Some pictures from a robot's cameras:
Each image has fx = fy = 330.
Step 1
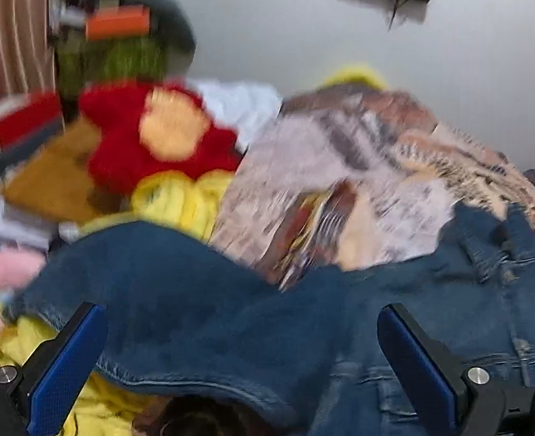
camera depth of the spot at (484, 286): 32.3 centimetres.
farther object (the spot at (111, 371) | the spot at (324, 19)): The spot at (324, 19).
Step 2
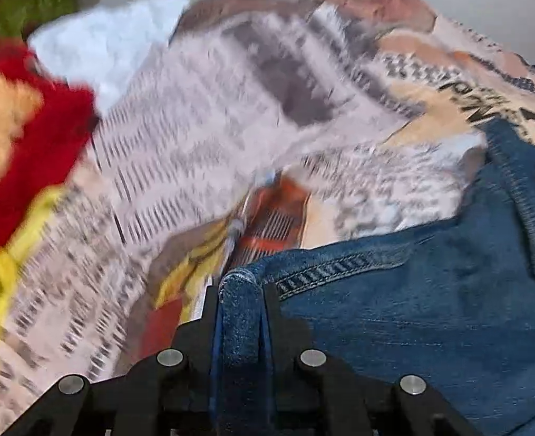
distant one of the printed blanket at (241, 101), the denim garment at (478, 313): The printed blanket.
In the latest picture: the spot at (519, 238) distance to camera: 14.5 centimetres.
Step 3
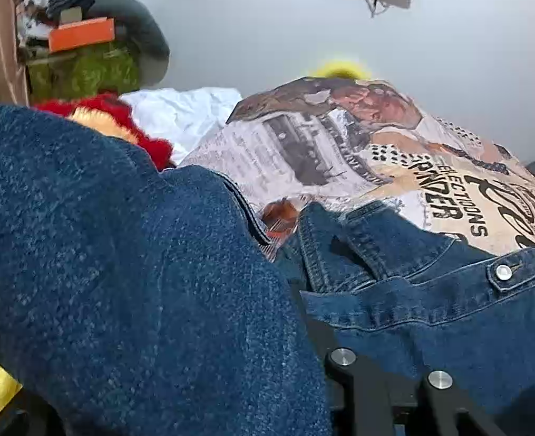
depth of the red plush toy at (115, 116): 45.8 centimetres.
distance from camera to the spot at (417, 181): 42.8 centimetres.
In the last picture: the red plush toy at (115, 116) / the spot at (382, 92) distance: 54.7 centimetres.
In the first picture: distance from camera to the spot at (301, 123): 64.4 centimetres.
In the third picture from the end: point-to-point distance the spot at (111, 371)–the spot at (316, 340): 16.5 centimetres.
